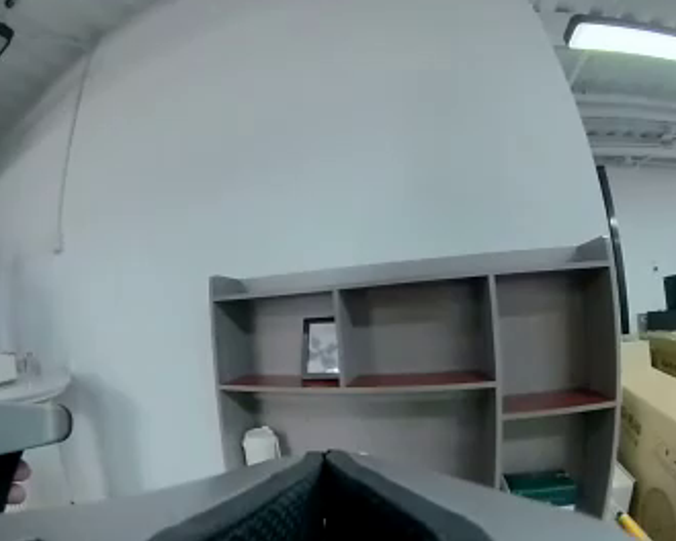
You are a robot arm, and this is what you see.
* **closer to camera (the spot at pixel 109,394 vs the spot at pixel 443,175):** The spot at pixel 443,175.
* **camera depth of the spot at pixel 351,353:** 694 millimetres.
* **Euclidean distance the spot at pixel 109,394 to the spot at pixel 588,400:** 1458 millimetres.
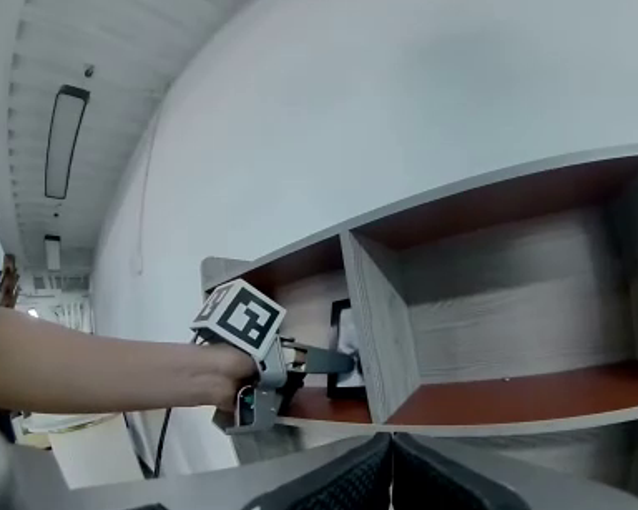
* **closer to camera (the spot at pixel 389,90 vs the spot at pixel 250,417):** The spot at pixel 250,417.
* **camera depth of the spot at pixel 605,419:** 83 millimetres.
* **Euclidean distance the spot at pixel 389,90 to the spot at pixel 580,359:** 530 millimetres.
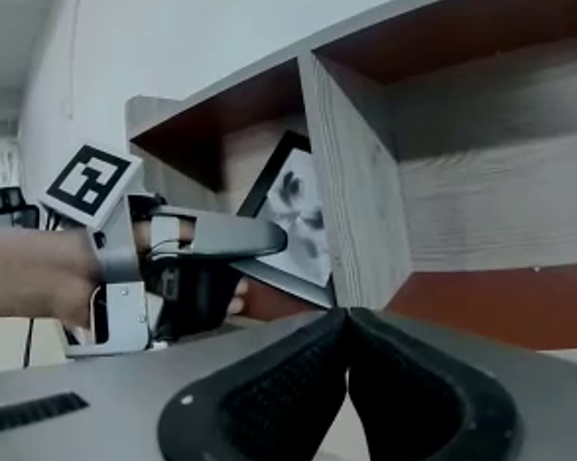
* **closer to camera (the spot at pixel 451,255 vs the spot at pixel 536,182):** The spot at pixel 536,182.
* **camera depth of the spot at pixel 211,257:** 237 millimetres.
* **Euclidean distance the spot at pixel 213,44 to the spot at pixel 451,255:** 477 millimetres.
